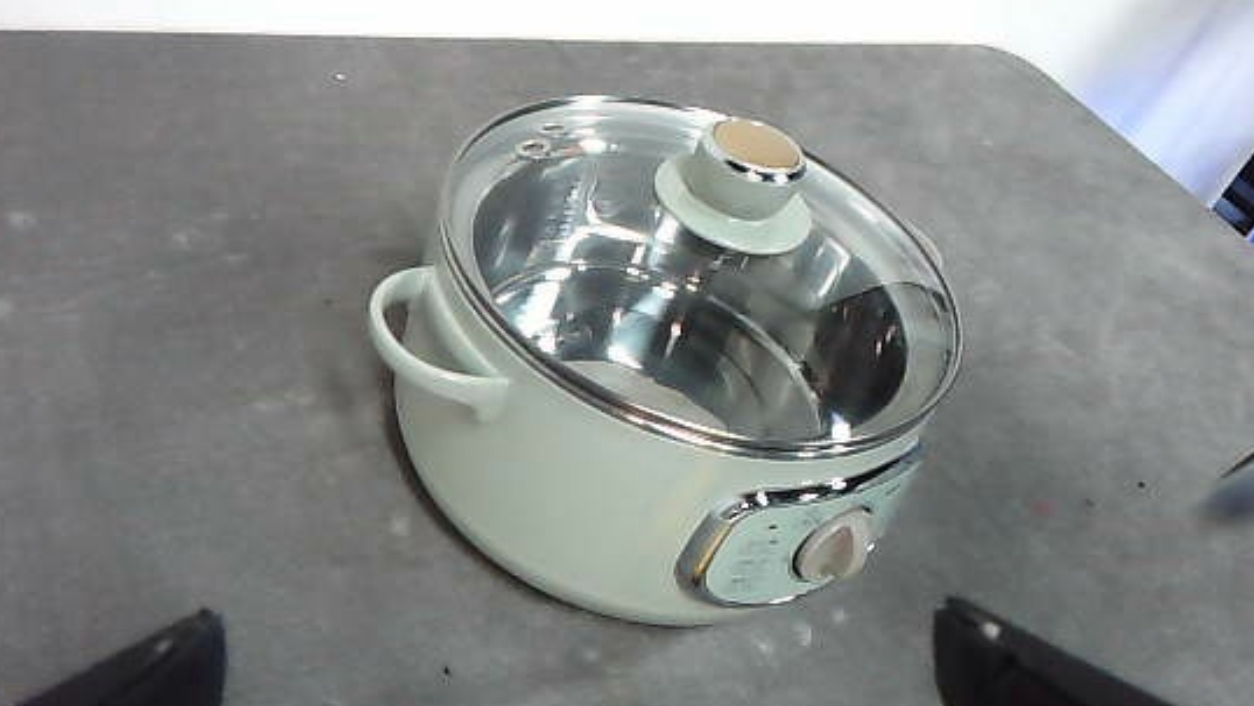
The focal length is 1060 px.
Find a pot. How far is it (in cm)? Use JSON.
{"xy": [674, 359], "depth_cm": 57.1}
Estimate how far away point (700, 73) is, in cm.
88.8
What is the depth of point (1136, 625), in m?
0.573
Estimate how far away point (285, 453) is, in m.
0.505
